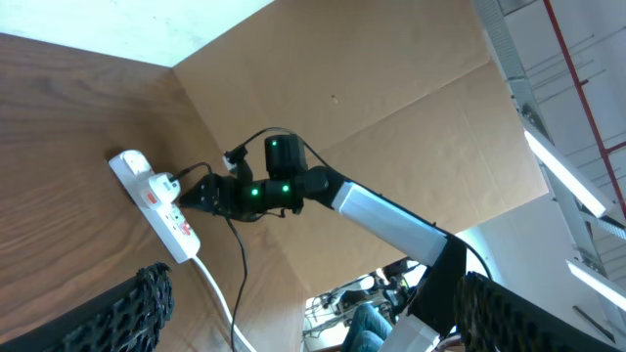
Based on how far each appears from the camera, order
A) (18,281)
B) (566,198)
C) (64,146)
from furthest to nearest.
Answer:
(566,198) → (64,146) → (18,281)

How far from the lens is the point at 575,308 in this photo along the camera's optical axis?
10.908 ft

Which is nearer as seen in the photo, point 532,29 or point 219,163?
point 219,163

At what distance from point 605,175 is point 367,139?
2912mm

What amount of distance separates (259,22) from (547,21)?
8.765ft

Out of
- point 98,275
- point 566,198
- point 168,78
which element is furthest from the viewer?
point 566,198

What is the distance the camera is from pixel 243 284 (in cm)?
67.5

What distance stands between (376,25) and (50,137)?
72.0cm

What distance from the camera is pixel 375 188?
0.92 metres

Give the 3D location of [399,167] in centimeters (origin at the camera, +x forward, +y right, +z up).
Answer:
(89.8, 23.7, 2.3)

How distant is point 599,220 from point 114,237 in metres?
3.47

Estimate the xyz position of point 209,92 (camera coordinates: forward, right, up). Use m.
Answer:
(0.883, -0.294, 0.233)

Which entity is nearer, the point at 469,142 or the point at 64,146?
the point at 64,146

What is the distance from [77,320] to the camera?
0.06 metres

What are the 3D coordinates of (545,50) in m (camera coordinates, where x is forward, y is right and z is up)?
(2.505, 1.833, 1.001)

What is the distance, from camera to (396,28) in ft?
2.64

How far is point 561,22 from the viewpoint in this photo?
2.45 meters

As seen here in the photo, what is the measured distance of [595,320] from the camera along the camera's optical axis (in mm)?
3211

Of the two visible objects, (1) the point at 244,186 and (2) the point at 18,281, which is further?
(1) the point at 244,186

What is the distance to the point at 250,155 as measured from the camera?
92.7 cm

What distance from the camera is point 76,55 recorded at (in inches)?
21.65

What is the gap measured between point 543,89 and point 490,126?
229.1 centimetres

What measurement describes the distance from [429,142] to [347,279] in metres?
0.49
